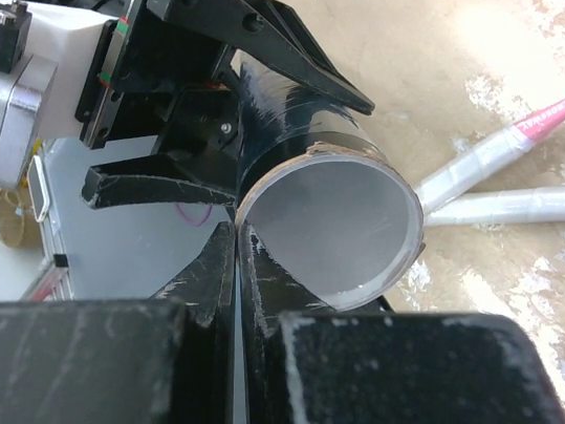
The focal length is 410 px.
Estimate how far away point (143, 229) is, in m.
0.654
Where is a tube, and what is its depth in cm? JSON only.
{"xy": [508, 145], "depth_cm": 30.2}
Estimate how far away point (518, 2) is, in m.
0.350
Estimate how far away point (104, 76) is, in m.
0.179
